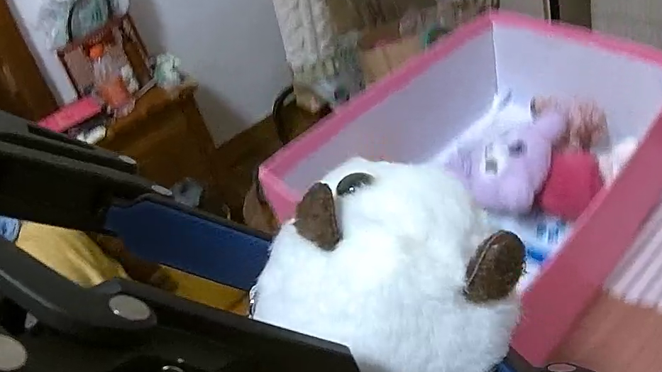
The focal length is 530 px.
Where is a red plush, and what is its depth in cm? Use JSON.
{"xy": [573, 183], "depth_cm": 36.4}
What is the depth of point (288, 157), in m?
0.372
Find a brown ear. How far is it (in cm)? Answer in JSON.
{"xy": [494, 270], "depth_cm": 10.7}
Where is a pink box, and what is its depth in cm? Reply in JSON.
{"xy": [416, 109], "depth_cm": 45.3}
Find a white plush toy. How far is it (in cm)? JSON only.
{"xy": [388, 263], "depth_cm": 10.6}
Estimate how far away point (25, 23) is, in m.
1.139
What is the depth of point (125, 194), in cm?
13.5
